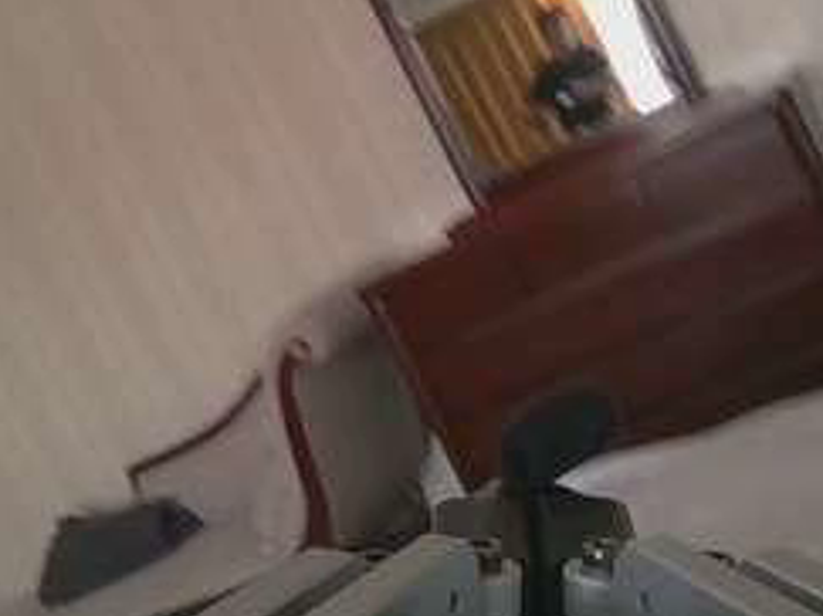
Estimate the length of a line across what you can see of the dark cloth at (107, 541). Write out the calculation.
True size ≈ 44.8 cm
Opposite edges: (40, 570), (187, 508)
Size in the image = sqrt((187 - 40)^2 + (570 - 508)^2) = 160 px
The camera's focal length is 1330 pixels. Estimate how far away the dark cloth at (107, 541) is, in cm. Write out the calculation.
Distance = focal length * true size / size in the image = 1330 * 44.8 / 160 = 372.4 cm
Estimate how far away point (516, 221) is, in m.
3.19
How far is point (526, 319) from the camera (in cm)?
322.1
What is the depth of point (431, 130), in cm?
367.2
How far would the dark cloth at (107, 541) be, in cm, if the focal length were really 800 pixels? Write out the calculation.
Distance = focal length * true size / size in the image = 800 * 44.8 / 160 = 224.0 cm
